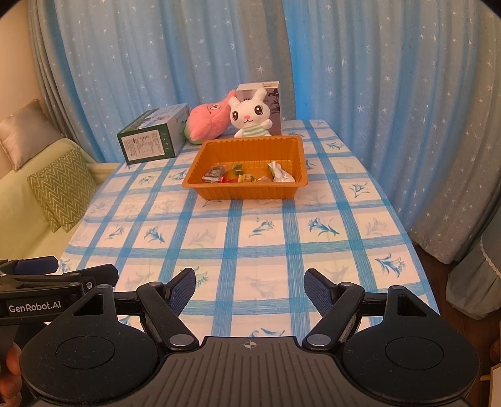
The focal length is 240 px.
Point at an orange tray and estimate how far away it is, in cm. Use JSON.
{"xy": [251, 151], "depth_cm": 63.0}
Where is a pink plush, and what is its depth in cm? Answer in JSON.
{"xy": [209, 119], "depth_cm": 72.7}
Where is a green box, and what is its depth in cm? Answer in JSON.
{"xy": [155, 136], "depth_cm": 68.9}
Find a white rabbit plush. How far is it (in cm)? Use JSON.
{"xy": [249, 116], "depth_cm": 63.6}
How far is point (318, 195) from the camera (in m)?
0.518
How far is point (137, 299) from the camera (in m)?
0.079
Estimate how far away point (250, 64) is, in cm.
74.5
